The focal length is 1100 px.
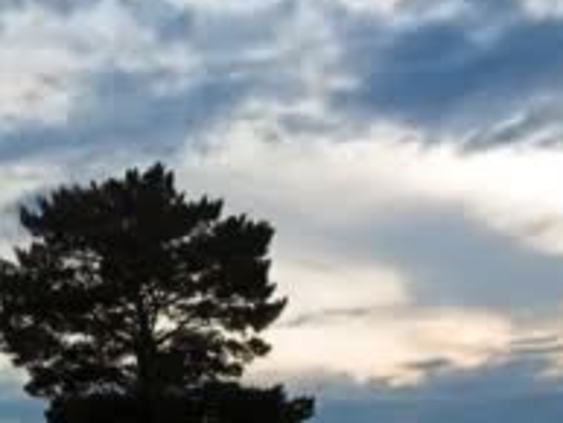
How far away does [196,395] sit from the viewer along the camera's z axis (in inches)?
1065

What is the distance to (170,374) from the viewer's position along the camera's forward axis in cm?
2676

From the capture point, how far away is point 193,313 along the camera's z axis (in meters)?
27.9

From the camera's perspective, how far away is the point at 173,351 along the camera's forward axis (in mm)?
27157

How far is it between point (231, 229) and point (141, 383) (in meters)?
4.52

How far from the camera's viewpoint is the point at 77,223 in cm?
2753

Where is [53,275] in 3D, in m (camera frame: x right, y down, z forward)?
(-5.71, 1.61, 27.27)

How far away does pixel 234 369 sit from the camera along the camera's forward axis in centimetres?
2811

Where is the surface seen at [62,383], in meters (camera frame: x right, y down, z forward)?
(-5.49, 4.35, 27.19)

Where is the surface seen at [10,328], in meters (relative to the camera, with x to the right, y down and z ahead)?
(-6.77, 2.92, 26.89)

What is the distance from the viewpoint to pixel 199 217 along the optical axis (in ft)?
92.1

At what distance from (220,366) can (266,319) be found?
1.69m

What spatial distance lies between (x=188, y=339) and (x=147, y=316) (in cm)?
118

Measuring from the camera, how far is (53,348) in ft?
88.9

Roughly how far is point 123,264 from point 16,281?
9.21 feet

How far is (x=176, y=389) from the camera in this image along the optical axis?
2685 centimetres
